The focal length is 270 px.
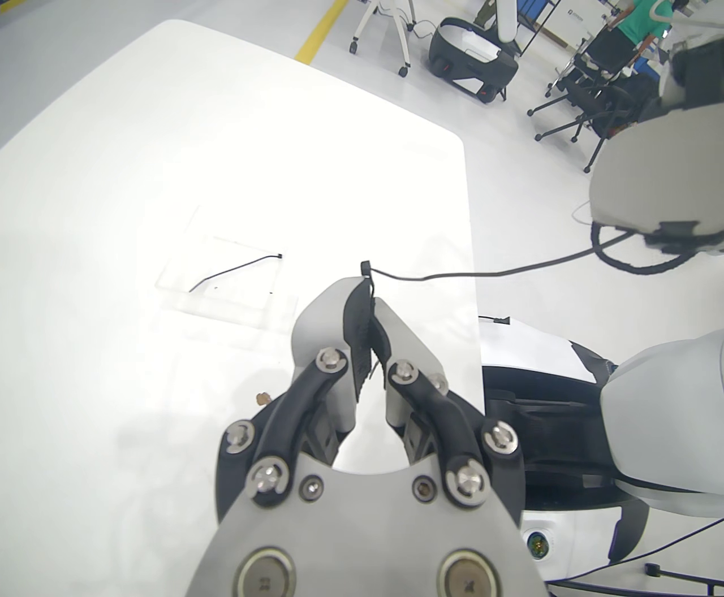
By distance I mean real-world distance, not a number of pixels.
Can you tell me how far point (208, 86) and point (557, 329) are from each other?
66.80 inches

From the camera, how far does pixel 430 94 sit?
1.90 m

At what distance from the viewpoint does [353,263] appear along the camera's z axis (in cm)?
33.7

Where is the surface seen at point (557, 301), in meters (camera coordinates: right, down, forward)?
(1.070, 0.015, 1.503)

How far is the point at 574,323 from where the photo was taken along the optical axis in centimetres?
147.6

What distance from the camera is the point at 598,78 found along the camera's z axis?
2.29 m

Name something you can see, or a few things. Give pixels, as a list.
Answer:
- thin black plastic zip tie [364, 265]

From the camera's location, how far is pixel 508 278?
1.45 meters

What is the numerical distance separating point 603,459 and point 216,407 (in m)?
0.86

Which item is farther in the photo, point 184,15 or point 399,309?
point 184,15

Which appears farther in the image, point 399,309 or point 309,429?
point 399,309

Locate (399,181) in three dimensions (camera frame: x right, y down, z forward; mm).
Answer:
(49, -187, 430)

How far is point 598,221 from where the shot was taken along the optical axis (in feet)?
0.31

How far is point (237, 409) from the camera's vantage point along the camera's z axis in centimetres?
23.1

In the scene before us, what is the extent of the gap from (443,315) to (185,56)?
0.55 metres

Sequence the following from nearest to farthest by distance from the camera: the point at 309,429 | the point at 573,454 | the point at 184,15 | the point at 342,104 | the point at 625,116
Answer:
the point at 309,429
the point at 342,104
the point at 573,454
the point at 184,15
the point at 625,116

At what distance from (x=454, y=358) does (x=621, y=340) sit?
6.161 ft

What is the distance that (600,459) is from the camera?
2.020 feet
